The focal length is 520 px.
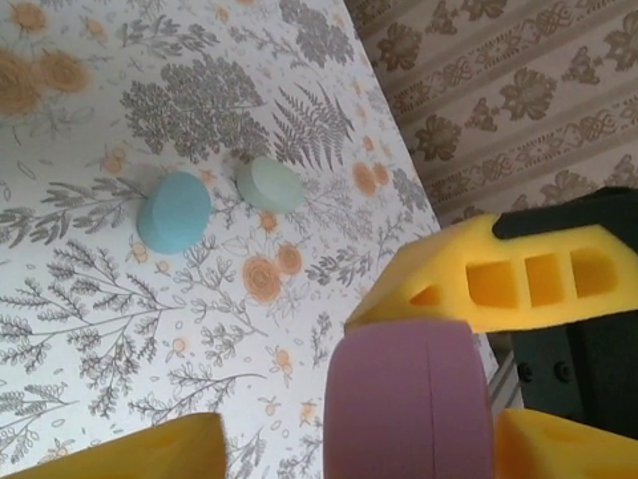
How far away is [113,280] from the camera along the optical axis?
333mm

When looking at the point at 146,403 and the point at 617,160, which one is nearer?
the point at 146,403

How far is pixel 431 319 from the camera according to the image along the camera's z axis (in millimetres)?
97

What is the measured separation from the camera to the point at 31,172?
0.317m

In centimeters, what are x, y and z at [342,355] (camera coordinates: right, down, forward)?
(0.4, 2.2, 9.7)

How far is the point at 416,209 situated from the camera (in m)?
0.665

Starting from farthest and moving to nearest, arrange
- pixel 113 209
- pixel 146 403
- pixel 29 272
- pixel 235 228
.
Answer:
pixel 235 228
pixel 113 209
pixel 146 403
pixel 29 272

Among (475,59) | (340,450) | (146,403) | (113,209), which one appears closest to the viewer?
(340,450)

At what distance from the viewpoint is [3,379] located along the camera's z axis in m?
0.272

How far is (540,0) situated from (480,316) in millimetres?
642

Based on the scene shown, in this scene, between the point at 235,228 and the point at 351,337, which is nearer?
the point at 351,337

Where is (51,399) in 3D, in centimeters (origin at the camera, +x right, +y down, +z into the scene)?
(-14.4, 8.6, 28.5)

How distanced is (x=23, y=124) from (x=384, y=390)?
317 mm

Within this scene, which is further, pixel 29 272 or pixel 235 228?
pixel 235 228

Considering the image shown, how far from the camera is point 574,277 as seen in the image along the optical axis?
4.64 inches

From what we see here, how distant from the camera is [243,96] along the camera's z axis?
0.483 m

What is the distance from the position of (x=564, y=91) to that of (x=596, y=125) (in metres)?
0.058

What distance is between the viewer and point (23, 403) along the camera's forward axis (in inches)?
10.82

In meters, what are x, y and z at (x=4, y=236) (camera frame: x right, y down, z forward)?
(-0.173, -0.002, 0.294)

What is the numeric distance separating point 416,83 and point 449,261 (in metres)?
0.676

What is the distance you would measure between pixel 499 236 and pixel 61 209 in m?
0.289

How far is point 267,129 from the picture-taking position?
0.492 metres

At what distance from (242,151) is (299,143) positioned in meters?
0.083
